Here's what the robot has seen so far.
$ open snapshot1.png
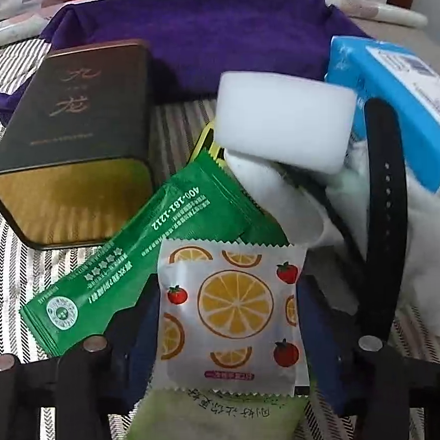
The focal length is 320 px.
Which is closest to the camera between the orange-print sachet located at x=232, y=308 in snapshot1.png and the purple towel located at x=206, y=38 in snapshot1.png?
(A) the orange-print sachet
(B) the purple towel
(A)
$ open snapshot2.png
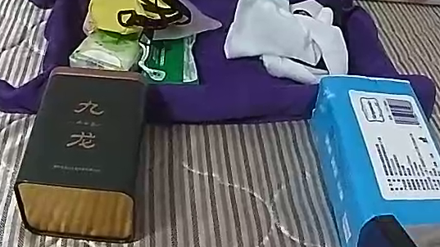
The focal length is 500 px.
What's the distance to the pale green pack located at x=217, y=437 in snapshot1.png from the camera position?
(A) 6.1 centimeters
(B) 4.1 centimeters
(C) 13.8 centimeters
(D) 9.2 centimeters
(D)
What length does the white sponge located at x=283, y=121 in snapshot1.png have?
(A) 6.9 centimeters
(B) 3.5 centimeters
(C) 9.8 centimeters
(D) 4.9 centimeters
(D)
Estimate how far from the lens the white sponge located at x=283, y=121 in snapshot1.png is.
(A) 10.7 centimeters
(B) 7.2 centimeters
(A)
